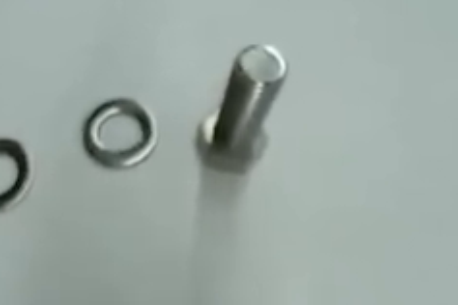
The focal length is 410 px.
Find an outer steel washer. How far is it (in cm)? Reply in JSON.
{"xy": [116, 107], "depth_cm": 19.3}
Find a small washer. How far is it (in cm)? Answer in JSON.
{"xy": [10, 149], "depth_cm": 18.2}
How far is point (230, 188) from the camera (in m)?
0.19
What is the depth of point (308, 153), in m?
0.20
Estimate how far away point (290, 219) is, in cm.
18.4
